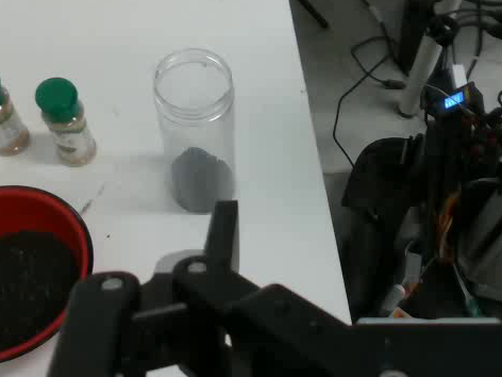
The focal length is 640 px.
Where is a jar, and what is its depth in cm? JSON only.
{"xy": [193, 78], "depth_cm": 50.6}
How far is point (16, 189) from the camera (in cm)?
57.7
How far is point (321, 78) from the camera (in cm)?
142.4
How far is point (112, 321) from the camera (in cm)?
11.7
